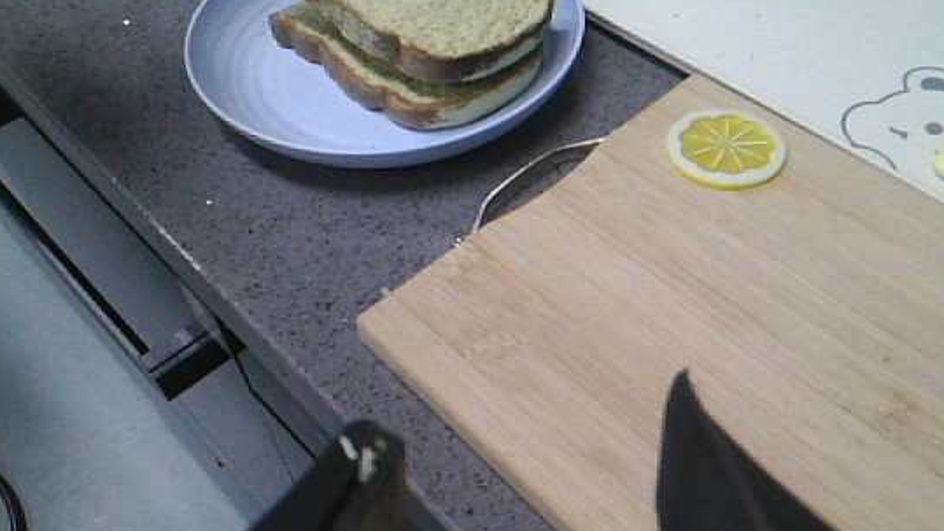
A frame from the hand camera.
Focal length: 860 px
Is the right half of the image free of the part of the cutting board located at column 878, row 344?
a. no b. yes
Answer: a. no
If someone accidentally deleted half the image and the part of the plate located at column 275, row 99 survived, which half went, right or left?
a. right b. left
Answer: a. right
